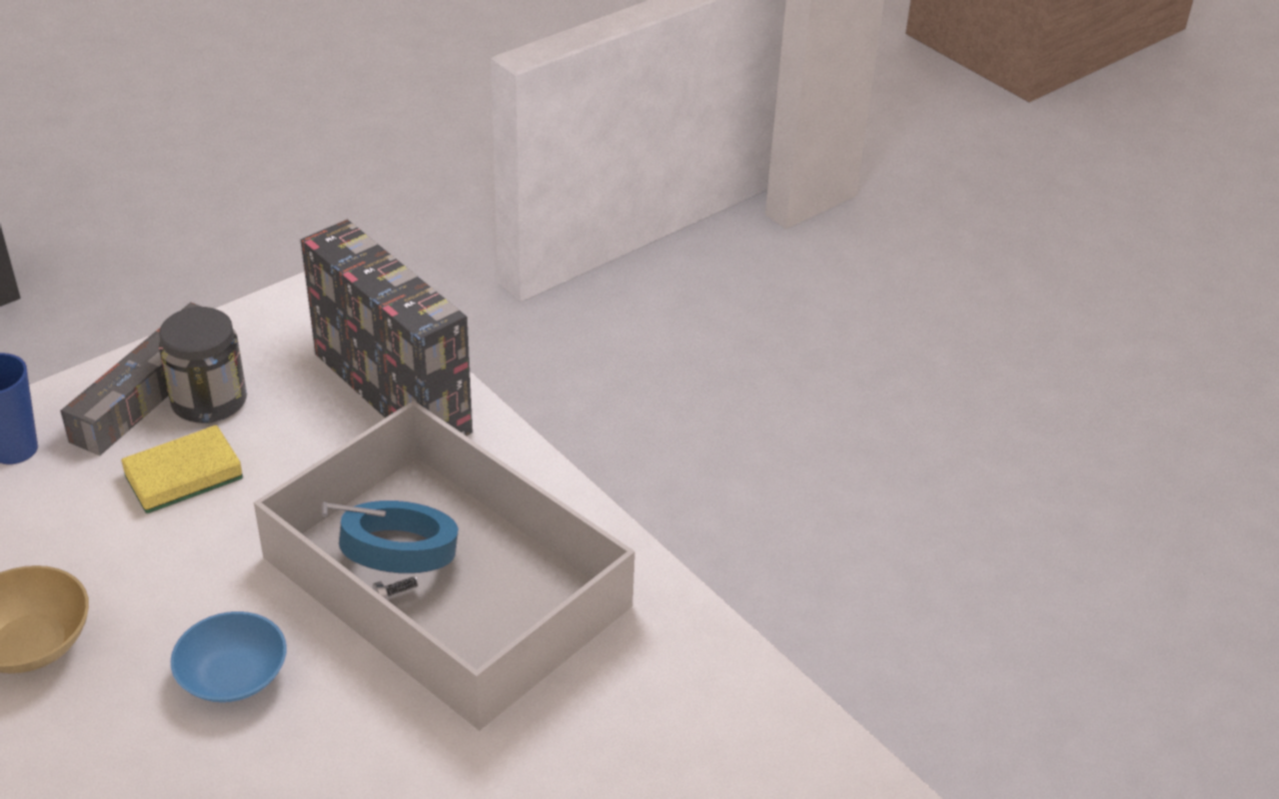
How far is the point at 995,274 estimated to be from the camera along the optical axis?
297.9 centimetres

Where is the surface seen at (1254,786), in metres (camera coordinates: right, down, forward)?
(0.802, 0.505, 2.155)

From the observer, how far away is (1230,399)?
8.984 feet

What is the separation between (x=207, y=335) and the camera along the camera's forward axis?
1681 mm

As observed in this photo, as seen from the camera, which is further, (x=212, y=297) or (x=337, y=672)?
(x=212, y=297)

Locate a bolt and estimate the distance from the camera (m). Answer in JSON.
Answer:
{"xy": [395, 586], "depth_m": 1.543}

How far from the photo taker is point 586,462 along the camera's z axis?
8.449 feet

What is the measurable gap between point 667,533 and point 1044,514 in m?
0.58

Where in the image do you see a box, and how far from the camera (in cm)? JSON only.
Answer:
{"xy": [386, 328], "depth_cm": 164.6}

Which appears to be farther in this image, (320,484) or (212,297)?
(212,297)

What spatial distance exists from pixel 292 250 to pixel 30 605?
1516mm

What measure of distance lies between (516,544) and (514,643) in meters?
0.20

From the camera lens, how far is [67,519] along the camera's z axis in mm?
1621

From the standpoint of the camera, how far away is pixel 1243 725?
7.313 feet

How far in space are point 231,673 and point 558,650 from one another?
293mm

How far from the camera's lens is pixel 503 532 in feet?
5.32

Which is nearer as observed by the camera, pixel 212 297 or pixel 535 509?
pixel 535 509

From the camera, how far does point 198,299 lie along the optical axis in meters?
2.85

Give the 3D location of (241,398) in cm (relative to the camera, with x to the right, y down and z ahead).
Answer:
(-41.9, -0.2, 173.7)
